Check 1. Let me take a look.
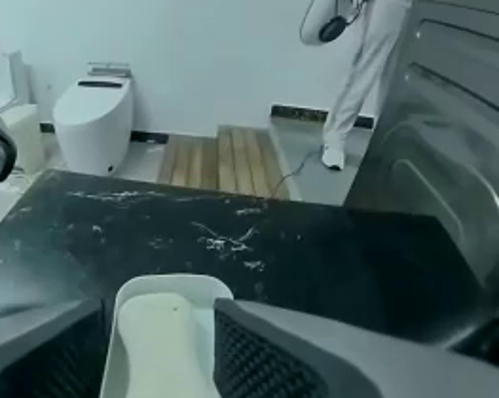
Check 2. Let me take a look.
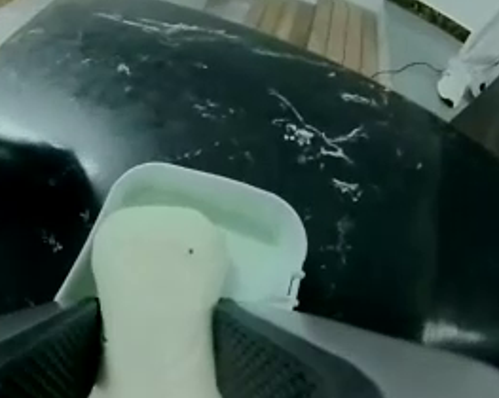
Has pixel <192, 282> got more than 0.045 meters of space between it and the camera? Yes.
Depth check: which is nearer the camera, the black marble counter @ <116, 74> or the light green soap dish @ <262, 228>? The light green soap dish.
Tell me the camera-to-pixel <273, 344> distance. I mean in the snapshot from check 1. 0.083 meters.
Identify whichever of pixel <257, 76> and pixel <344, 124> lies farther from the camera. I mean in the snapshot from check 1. Pixel <257, 76>.
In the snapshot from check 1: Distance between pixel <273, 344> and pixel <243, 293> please 0.155 meters.
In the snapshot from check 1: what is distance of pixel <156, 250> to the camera 0.243 meters.
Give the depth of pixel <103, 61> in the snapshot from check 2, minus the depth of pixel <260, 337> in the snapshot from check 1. 0.060 meters.
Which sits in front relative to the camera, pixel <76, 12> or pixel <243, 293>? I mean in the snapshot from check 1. Pixel <243, 293>.
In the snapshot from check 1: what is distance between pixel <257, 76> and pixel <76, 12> 1.283 meters.
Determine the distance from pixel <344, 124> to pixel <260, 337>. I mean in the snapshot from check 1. 1.621 meters.
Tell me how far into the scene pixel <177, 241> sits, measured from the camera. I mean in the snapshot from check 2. 0.102 meters.
